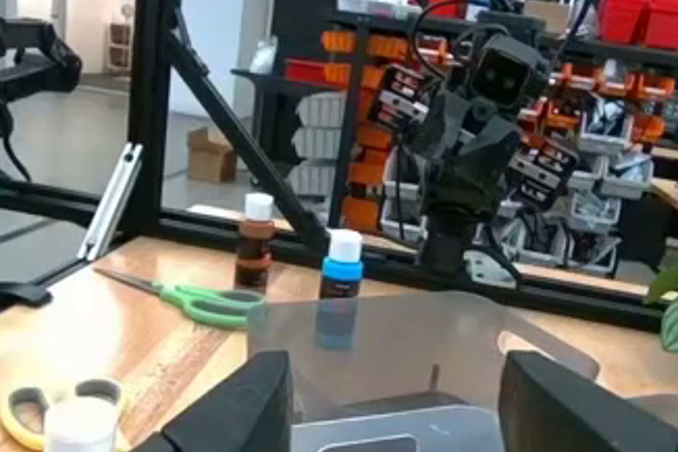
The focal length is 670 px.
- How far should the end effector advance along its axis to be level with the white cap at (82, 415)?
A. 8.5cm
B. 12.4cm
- B
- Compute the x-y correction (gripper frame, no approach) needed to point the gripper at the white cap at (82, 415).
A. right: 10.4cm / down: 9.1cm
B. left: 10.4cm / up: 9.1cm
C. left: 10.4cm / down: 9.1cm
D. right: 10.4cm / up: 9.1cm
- C
